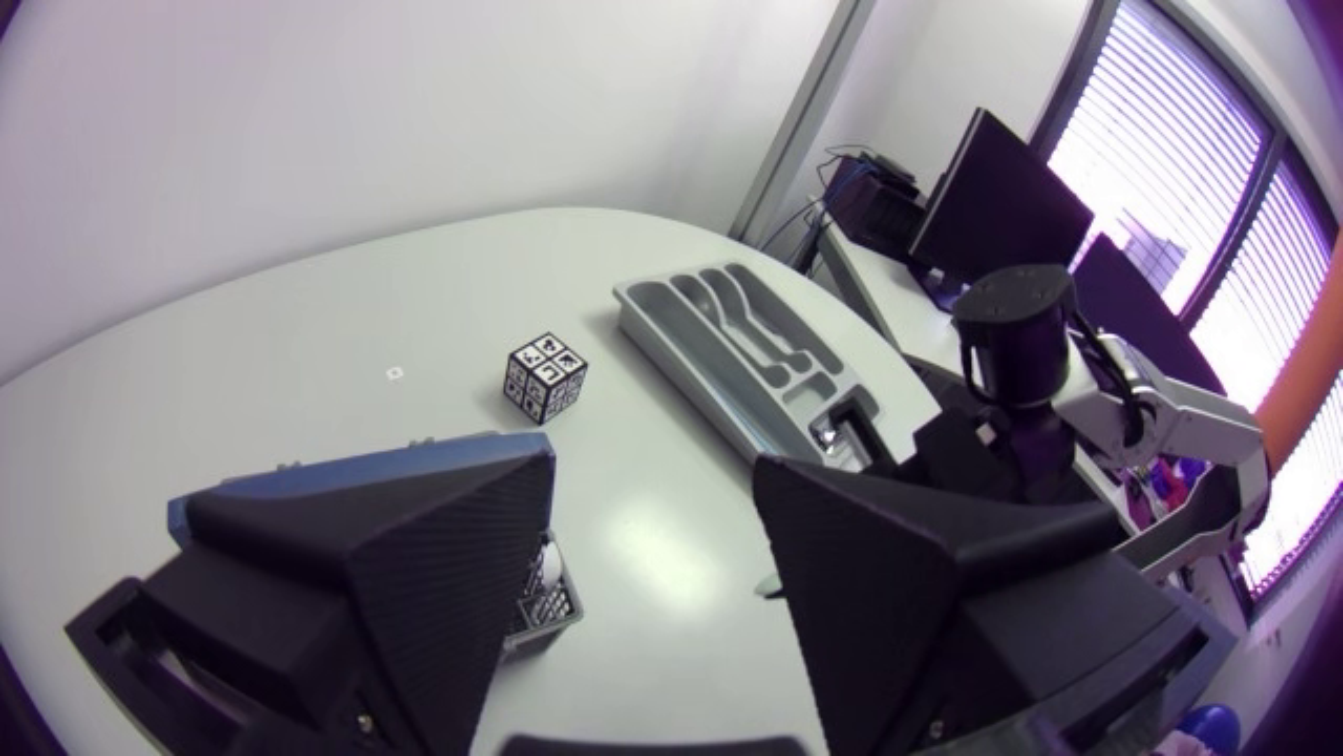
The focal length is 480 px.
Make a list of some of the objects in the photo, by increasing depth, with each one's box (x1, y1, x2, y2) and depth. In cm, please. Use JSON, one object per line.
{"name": "black and white cube", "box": [504, 334, 588, 424], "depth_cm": 46.1}
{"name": "gray cutlery tray", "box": [613, 262, 879, 470], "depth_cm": 64.5}
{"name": "black computer monitor", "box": [911, 109, 1093, 309], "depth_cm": 99.1}

